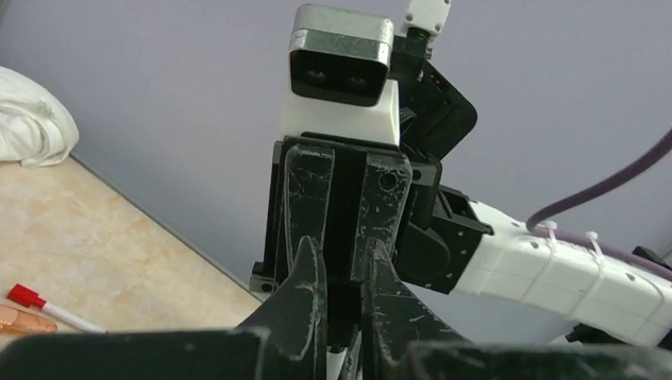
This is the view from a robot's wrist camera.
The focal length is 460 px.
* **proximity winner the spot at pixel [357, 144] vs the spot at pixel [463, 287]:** The spot at pixel [357, 144]
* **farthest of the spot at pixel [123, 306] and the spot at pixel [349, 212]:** The spot at pixel [123, 306]
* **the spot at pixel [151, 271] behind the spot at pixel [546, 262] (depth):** 28.0 cm
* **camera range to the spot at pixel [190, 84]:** 70.3 cm
